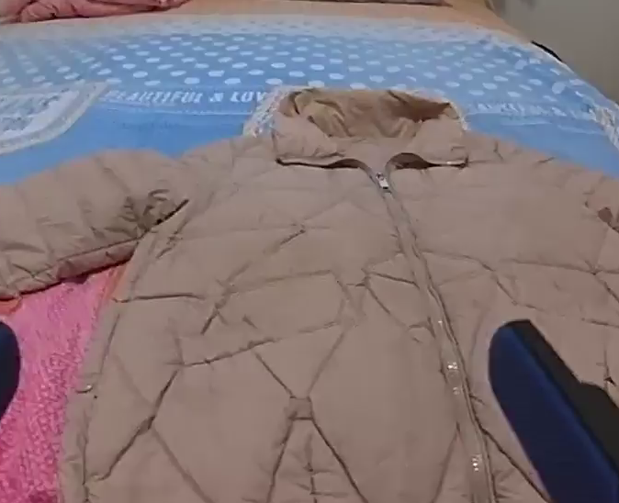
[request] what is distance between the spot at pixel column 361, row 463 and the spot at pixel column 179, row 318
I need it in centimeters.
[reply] 17.5 cm
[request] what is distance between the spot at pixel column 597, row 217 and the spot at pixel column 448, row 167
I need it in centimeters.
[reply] 19.8 cm
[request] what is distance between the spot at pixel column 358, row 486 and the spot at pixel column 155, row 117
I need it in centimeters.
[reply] 65.6 cm
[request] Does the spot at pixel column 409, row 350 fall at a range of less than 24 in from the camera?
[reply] yep
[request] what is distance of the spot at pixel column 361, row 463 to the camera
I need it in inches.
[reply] 12.2 in
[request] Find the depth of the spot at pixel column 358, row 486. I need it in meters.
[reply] 0.301 m
